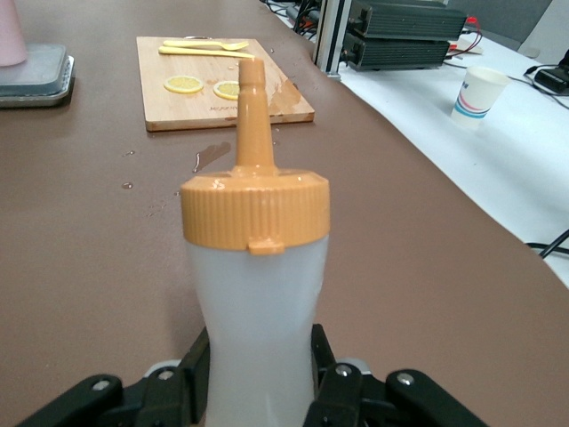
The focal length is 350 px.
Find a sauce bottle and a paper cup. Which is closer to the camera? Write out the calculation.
Sauce bottle: pixel (256, 294), depth ≈ 11.9 cm
Paper cup: pixel (480, 94), depth ≈ 57.1 cm
Compare the depths: 11.9 < 57.1
Answer: sauce bottle
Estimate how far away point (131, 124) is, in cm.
45.9
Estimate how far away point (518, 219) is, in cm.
42.7
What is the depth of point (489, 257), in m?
0.357
